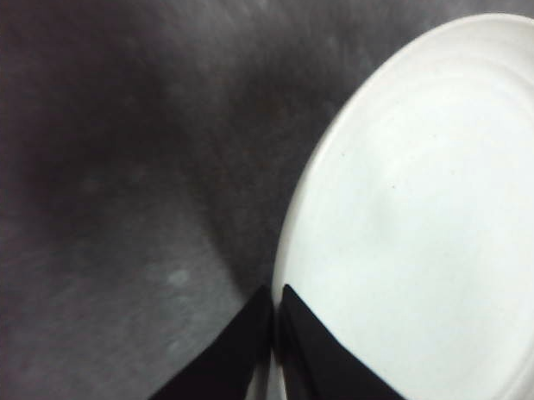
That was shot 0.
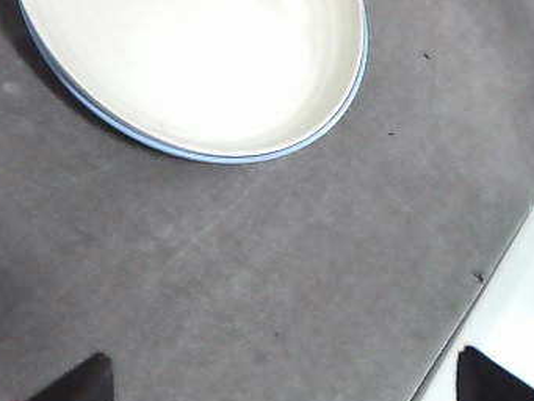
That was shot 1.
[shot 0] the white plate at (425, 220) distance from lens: 14.7 cm
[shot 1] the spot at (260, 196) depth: 39.5 cm
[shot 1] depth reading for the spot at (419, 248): 43.2 cm
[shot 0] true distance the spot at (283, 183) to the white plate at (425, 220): 7.9 cm
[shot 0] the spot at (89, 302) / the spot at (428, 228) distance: 14.4 cm
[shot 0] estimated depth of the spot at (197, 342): 18.5 cm
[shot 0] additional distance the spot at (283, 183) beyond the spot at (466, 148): 5.4 cm
